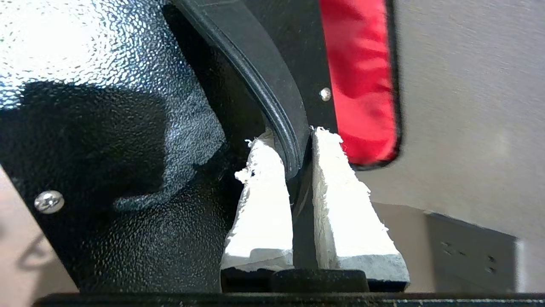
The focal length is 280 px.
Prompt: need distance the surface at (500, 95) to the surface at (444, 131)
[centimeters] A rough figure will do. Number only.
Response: 6

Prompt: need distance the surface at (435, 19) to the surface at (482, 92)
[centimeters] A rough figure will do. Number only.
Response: 7

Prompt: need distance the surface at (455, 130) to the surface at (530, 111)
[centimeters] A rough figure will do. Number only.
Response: 6

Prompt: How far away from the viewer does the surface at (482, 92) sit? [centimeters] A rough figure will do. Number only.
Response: 23

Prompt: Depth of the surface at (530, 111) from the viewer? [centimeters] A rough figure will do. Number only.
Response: 22

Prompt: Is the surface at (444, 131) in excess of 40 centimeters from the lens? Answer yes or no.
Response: no

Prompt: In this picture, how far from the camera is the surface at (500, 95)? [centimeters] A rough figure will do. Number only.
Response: 23

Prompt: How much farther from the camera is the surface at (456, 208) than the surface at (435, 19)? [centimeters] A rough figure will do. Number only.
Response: 7

